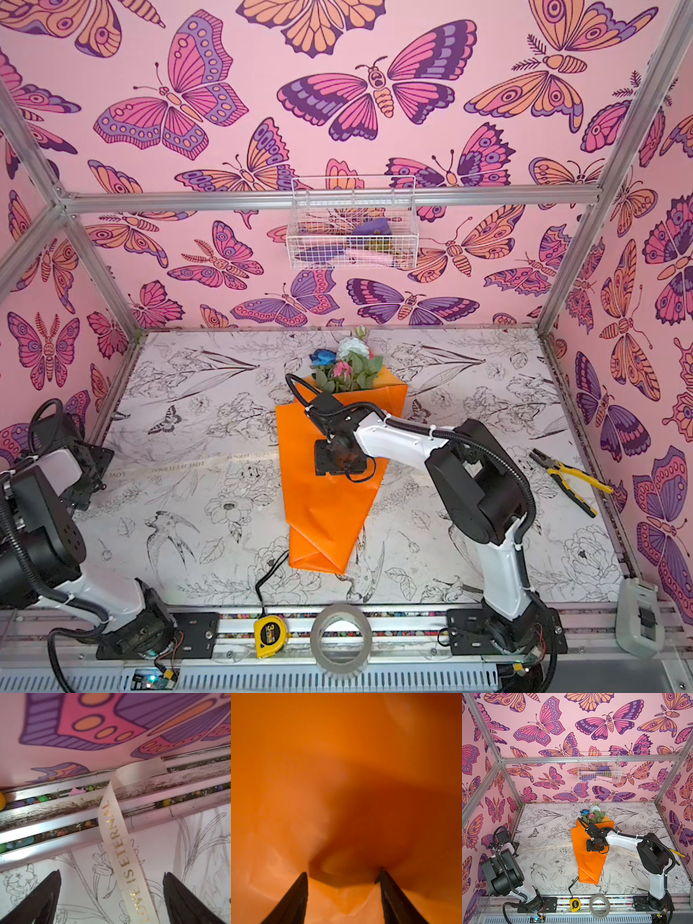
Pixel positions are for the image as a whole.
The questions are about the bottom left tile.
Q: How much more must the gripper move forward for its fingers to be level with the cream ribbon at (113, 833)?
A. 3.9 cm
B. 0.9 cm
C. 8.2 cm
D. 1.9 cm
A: A
